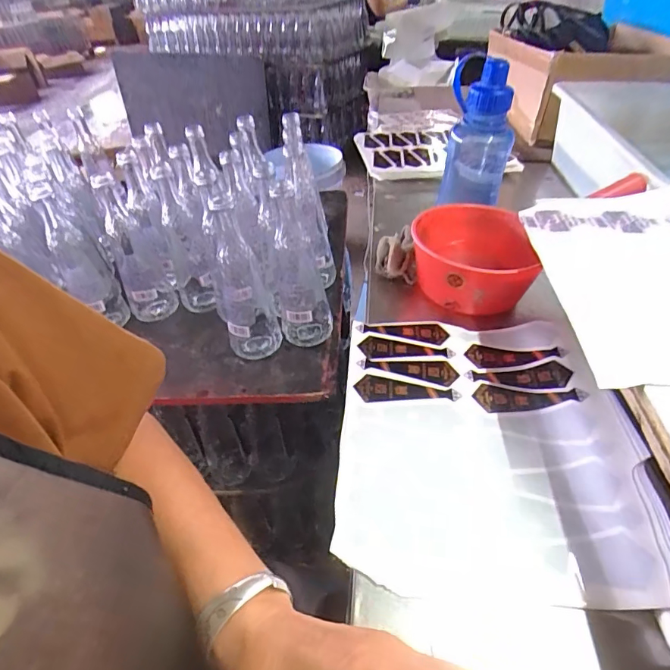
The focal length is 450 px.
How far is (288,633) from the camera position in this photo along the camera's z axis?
0.224 meters

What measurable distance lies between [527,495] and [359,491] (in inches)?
5.64

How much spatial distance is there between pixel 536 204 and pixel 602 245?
105 millimetres

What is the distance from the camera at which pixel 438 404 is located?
454 millimetres

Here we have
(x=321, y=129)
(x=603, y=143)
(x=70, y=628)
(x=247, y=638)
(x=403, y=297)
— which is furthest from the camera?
(x=321, y=129)

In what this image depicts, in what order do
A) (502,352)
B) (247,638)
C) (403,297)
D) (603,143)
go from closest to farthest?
(247,638) → (502,352) → (403,297) → (603,143)

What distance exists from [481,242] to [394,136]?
0.548 m

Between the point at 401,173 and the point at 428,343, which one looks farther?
the point at 401,173

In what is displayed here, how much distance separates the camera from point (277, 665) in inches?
8.33

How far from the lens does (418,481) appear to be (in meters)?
0.393

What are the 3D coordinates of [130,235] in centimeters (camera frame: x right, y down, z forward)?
(-28.2, -13.8, 61.6)

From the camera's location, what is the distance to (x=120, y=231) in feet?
2.049

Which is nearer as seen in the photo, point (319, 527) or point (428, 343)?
point (428, 343)

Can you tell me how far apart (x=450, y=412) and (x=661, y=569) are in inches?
7.72

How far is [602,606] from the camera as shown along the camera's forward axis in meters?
0.323

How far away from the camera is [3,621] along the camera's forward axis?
169 mm

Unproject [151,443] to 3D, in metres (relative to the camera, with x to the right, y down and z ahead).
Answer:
(-0.136, 0.081, 0.330)

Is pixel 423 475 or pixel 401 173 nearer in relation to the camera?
pixel 423 475

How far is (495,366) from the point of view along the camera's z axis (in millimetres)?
501

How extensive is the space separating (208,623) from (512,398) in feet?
1.151

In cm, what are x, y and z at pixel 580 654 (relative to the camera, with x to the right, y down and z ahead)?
(16.5, 21.5, 30.0)

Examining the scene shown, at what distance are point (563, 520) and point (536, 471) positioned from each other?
0.144 feet

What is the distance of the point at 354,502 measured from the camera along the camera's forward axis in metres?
0.379
